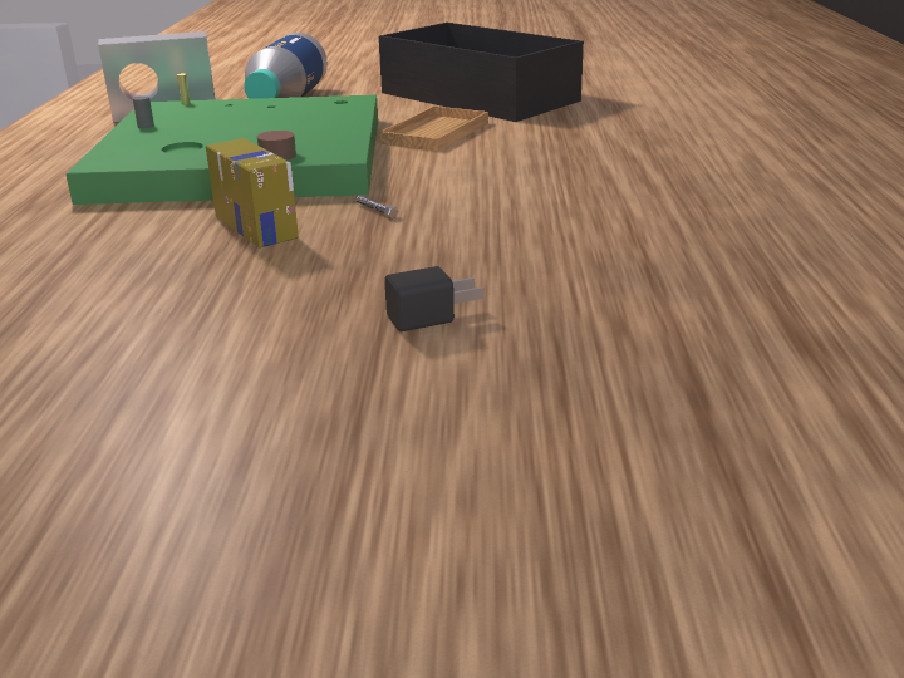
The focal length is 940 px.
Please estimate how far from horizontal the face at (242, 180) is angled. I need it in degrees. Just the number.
90

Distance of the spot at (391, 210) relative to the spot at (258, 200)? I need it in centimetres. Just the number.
9.2

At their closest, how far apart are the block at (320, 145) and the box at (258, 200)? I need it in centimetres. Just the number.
2.2

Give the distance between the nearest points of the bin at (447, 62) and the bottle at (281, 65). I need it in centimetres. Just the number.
5.7

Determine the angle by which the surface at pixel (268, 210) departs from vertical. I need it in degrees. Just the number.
0

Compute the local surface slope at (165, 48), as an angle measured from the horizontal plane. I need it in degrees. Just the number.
90

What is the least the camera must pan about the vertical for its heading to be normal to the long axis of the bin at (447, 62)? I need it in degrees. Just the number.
44

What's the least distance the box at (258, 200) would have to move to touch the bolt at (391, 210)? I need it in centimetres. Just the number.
6.0

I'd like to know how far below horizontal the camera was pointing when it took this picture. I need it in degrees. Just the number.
28

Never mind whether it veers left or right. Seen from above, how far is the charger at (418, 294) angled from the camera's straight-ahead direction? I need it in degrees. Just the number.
70

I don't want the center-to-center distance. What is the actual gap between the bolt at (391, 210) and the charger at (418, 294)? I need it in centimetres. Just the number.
13.7

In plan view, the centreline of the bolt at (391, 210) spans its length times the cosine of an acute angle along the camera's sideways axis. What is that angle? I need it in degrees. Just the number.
49

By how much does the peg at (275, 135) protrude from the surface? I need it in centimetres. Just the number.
1.5

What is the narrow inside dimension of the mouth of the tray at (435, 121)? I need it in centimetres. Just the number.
5.1

